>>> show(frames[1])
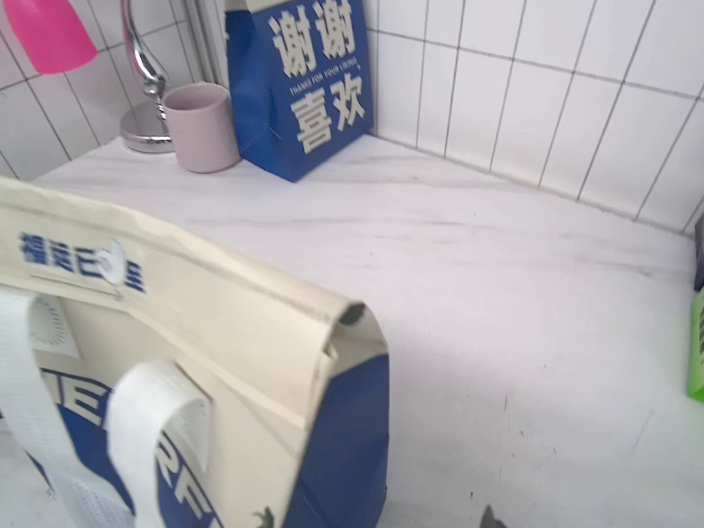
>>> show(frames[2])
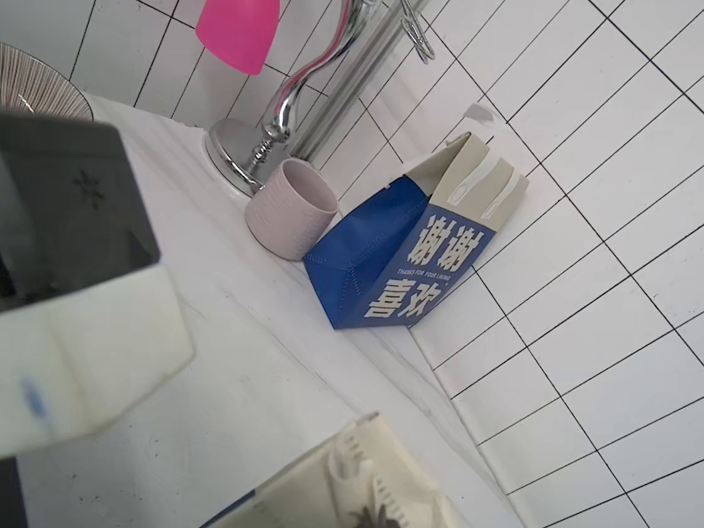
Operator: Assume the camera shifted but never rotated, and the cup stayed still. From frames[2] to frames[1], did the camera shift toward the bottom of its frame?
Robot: yes
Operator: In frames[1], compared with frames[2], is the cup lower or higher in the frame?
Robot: higher
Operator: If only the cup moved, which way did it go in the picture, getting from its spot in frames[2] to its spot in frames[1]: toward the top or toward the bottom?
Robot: toward the top
